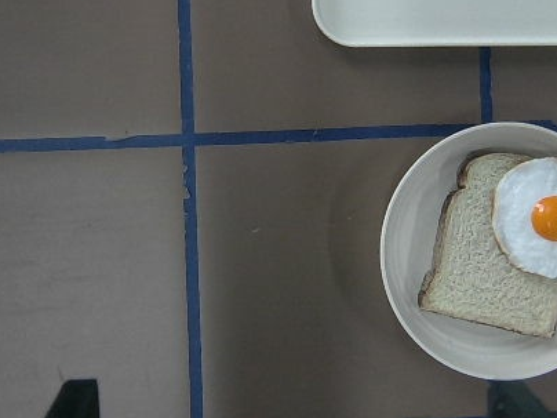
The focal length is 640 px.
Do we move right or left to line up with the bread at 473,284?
right
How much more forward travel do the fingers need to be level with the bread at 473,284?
32.6 centimeters
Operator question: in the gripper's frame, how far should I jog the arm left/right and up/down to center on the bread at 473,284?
right by 16.5 centimeters, down by 7.0 centimeters
